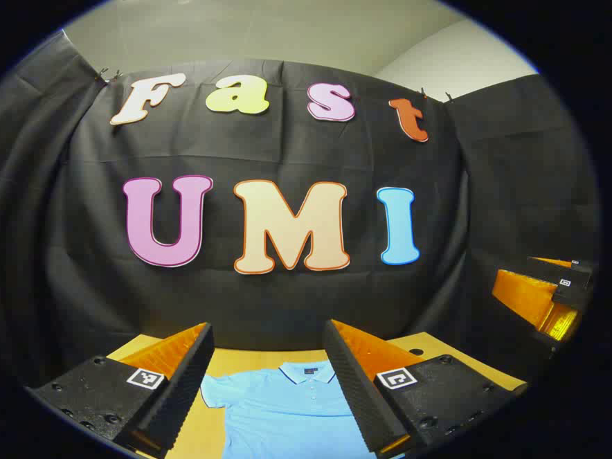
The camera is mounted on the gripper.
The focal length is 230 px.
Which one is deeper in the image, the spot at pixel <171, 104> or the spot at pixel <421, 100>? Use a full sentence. In this photo, of the spot at pixel <421, 100> and the spot at pixel <171, 104>, the more distant one is the spot at pixel <421, 100>.
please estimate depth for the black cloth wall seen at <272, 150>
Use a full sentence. Seen from the camera, the black cloth wall seen at <272, 150> lies at a depth of 66.9 cm.
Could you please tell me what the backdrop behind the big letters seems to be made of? It seems to be made of fabric.
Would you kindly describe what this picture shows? A wide-angle view from a gripper shows its two fingers over a polo shirt laid on a yellowish surface, with colourful letters spelling "Fast UMI" on a dark backdrop.
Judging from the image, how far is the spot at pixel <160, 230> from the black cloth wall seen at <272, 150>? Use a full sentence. Measured in 3D, the distance from the spot at pixel <160, 230> to the black cloth wall seen at <272, 150> is 45.5 cm.
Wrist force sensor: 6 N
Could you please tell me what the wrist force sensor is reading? It reads 6 N.
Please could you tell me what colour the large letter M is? The letter M is peach with an orange edge.
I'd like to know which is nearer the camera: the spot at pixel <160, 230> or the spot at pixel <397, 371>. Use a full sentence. Out of the spot at pixel <160, 230> and the spot at pixel <397, 371>, closest to the camera is the spot at pixel <397, 371>.
